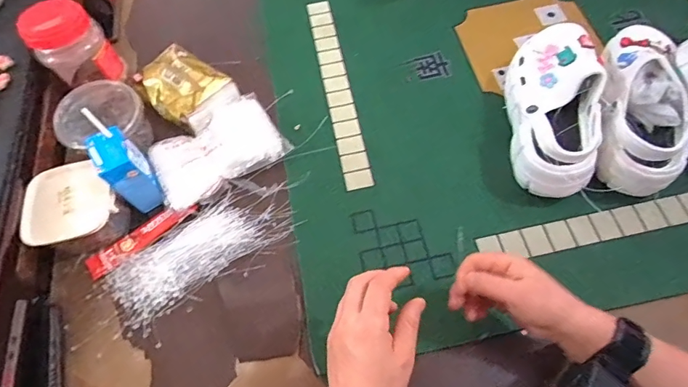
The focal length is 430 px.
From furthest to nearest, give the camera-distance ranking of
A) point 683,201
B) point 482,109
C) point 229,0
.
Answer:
point 229,0
point 482,109
point 683,201

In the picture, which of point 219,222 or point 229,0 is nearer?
point 219,222

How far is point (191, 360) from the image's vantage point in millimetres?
530

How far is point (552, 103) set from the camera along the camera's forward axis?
1.850 feet

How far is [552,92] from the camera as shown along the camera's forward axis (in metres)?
0.570

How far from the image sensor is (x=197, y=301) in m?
0.555

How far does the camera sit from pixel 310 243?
0.576 m

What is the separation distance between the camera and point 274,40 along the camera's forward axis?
785mm

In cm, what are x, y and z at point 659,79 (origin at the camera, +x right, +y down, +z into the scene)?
(39.2, -14.1, 51.6)

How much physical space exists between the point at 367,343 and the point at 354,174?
0.319 metres

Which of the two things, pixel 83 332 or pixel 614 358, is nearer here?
pixel 614 358

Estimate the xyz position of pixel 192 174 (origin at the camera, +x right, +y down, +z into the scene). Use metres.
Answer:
(-0.206, -0.025, 0.603)

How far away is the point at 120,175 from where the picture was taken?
55.3cm

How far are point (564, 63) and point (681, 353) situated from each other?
0.373 meters

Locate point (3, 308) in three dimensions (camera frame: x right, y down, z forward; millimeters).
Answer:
(-385, 130, 509)

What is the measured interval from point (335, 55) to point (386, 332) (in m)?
0.516

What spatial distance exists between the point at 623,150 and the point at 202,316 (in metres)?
0.563

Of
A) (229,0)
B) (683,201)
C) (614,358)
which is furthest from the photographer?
(229,0)

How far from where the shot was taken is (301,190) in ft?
2.015

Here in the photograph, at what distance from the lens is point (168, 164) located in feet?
1.960

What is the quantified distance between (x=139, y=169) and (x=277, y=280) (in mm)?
231

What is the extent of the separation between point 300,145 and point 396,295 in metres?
0.266

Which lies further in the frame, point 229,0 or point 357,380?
point 229,0
